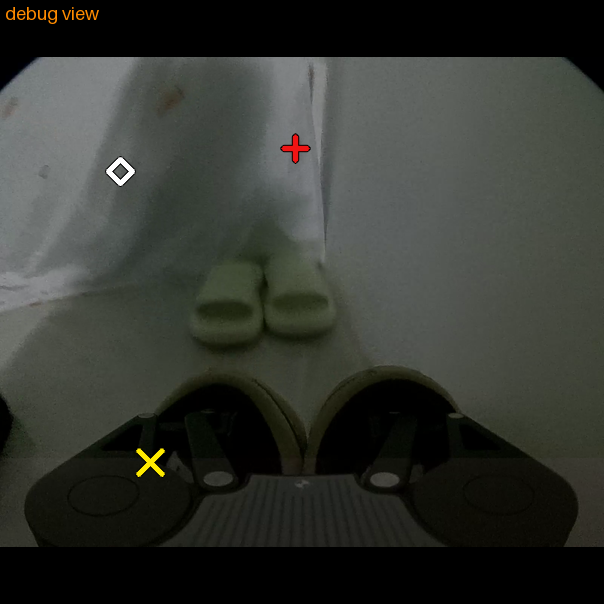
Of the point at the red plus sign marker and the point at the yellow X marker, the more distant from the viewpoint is the point at the red plus sign marker.
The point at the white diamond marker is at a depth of 37.2 centimeters.
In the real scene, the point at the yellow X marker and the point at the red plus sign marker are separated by 42.2 centimeters, point to point.
